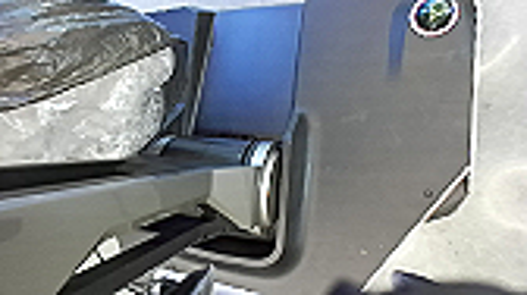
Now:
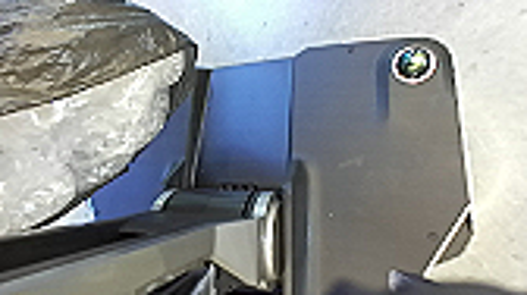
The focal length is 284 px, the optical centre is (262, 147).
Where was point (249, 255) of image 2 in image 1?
[245, 200]
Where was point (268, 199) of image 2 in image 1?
[267, 148]
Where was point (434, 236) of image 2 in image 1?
[430, 195]
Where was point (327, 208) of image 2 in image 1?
[326, 162]
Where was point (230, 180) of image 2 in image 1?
[230, 129]
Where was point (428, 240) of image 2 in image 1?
[423, 198]
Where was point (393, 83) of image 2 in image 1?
[409, 34]
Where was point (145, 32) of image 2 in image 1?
moved
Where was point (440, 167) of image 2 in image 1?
[446, 127]
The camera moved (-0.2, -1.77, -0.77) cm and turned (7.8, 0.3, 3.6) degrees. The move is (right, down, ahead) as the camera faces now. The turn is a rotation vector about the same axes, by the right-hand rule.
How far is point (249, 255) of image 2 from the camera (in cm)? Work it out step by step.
In image 1: (245, 200)
Lens distortion: small
With the camera's turn undone = (245, 200) rotated by (-7.8, -0.3, -3.6) degrees = (248, 242)
Shift in y = 242 − 255 = -13 px
Pixels from centre = 242 − 147 = 95 px
Depth = (focal length × move down − pixels from centre × move ahead) ÷ shift = (284 × (-1.77) − 95 × (-0.77)) ÷ (-13) = (-502.68 − (-73.15)) ÷ (-13) = -429.53 ÷ (-13) = 33.0 cm
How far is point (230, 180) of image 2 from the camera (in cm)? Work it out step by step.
In image 1: (230, 129)
Lens distortion: small
With the camera's turn undone = (230, 129) rotated by (-7.8, -0.3, -3.6) degrees = (229, 170)
Shift in y = 170 − 180 = -10 px
Pixels from centre = 170 − 147 = 23 px
Depth = (focal length × move down − pixels from centre × move ahead) ÷ shift = (284 × (-1.77) − 23 × (-0.77)) ÷ (-10) = (-502.68 − (-17.71)) ÷ (-10) = -484.97 ÷ (-10) = 48.5 cm
